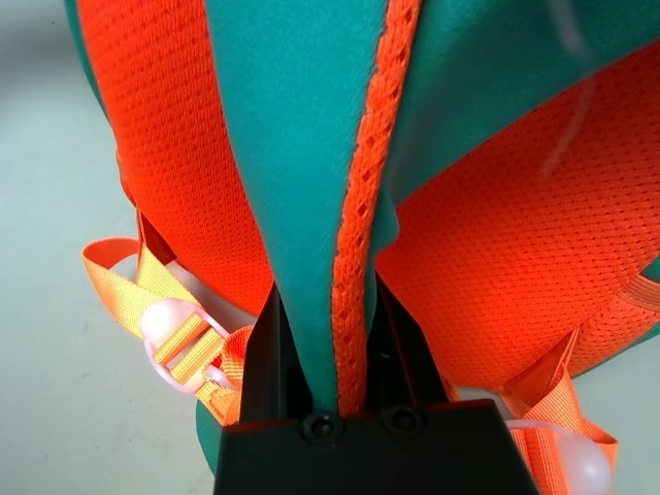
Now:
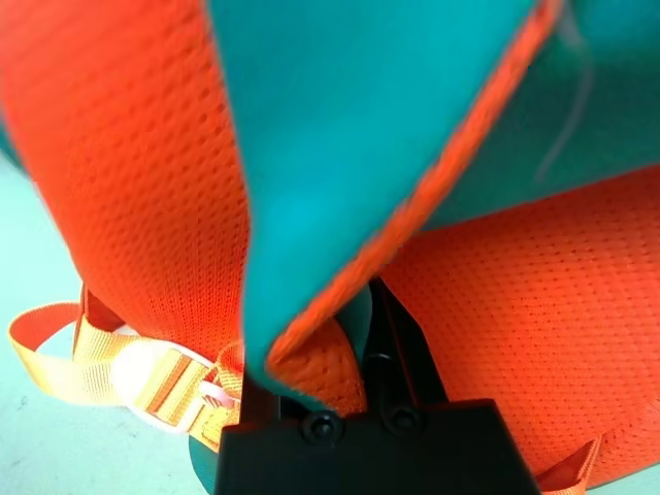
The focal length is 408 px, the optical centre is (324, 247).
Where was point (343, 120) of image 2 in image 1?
out of view
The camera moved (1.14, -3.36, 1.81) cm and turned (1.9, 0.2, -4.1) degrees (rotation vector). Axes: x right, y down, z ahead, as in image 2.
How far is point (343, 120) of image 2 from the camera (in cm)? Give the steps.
In image 1: out of view, so can't triangulate
Depth: about 6.3 cm
